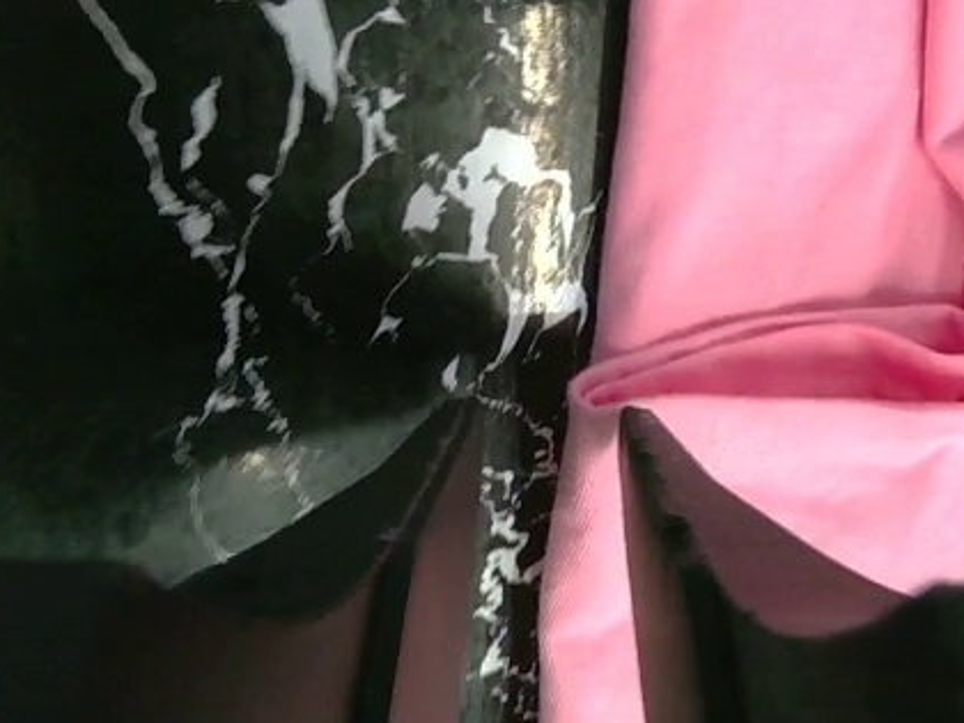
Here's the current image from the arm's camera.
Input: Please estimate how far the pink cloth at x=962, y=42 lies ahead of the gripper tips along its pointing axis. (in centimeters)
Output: About 7.2 cm along the axis.
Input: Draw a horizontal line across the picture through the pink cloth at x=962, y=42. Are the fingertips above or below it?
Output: In the picture, the fingertips are below the pink cloth at x=962, y=42.
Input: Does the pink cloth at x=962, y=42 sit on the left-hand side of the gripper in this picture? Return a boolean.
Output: False
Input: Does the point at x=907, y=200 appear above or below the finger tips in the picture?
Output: The point at x=907, y=200 appears above the finger tips in the picture.
